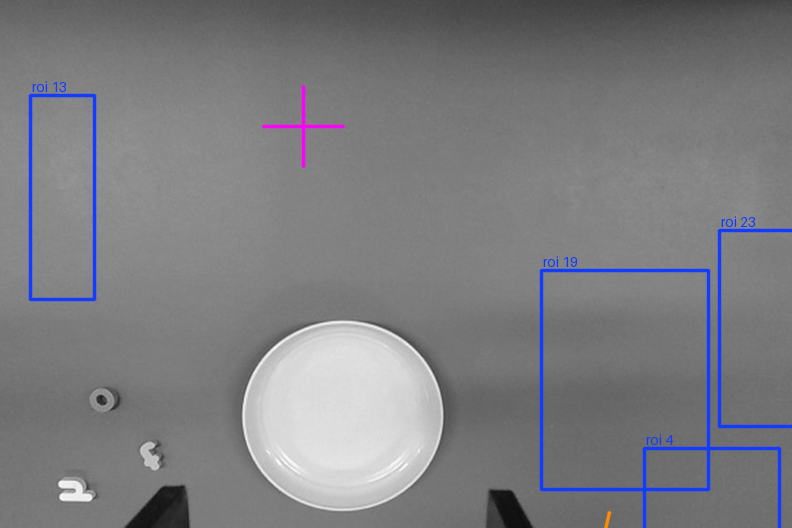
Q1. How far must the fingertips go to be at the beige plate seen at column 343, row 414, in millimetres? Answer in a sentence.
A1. The gap is 362 mm.

